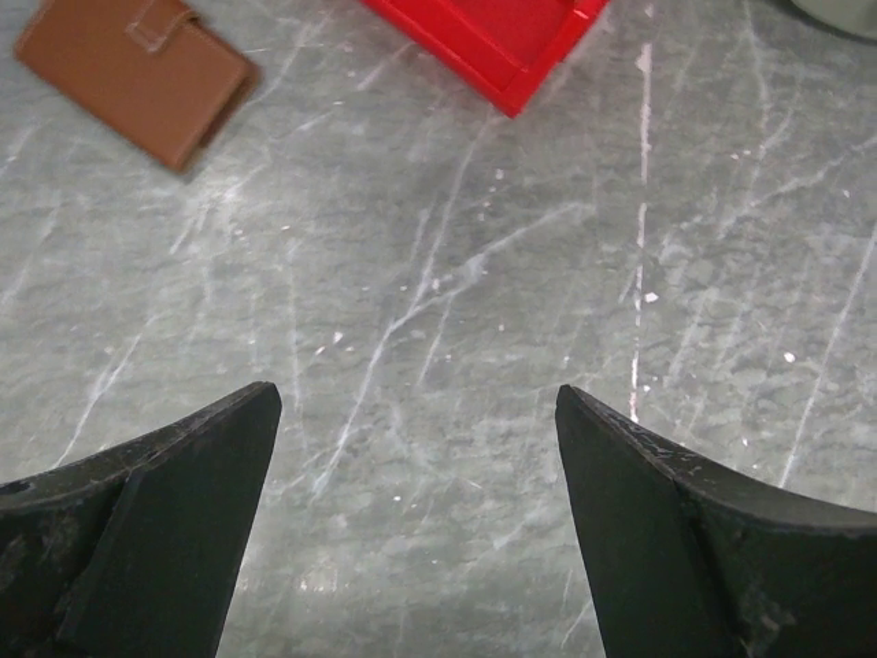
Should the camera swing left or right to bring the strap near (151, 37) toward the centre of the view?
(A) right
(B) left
(B) left

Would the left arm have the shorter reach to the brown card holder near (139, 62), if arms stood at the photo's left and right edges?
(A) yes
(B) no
(A) yes

